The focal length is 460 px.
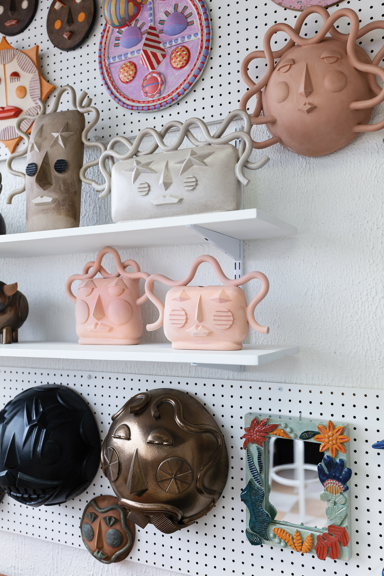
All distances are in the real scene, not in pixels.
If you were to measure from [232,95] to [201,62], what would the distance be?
0.39 feet

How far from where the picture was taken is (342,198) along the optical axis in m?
1.03

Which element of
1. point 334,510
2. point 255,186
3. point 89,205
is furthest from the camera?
point 89,205

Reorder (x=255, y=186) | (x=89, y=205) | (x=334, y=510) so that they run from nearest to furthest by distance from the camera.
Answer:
(x=334, y=510) → (x=255, y=186) → (x=89, y=205)

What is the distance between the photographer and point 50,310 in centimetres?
139

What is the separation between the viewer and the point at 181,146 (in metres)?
1.19

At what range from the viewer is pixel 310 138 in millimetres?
969

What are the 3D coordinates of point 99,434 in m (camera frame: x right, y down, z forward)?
(-0.26, 0.40, 1.27)

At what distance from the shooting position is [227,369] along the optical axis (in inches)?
43.1

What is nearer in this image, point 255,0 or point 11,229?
point 255,0

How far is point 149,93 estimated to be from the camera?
1.21 meters

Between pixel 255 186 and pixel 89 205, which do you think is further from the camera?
pixel 89 205

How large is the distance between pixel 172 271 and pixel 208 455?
18.3 inches

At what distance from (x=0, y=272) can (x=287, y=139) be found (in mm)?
991

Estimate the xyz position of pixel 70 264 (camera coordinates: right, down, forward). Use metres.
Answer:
(-0.36, -0.07, 1.36)

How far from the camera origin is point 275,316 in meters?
1.09

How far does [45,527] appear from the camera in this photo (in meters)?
1.34

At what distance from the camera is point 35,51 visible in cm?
141

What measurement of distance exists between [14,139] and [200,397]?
38.0 inches

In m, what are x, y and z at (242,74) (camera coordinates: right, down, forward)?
(0.12, -0.49, 1.05)

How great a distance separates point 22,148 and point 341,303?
1051mm

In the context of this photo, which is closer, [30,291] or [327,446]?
[327,446]

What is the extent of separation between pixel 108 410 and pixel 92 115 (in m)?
0.83
